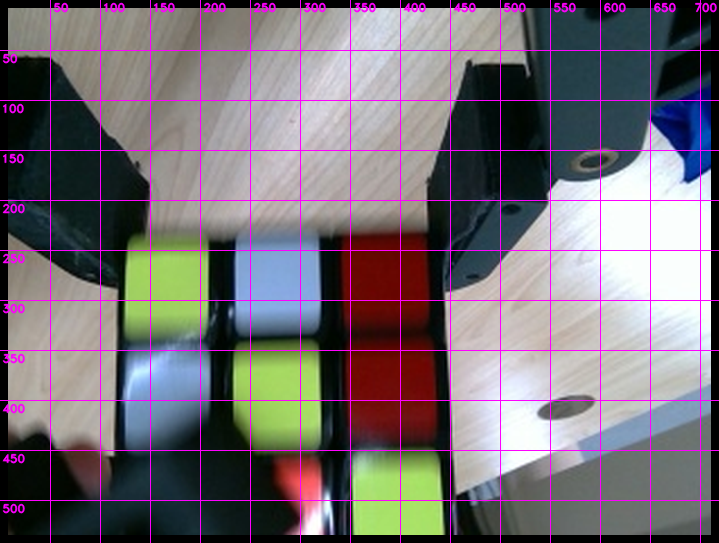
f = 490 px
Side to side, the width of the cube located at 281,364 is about 0.7 in.
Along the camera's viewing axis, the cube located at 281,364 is 3.6 in out.
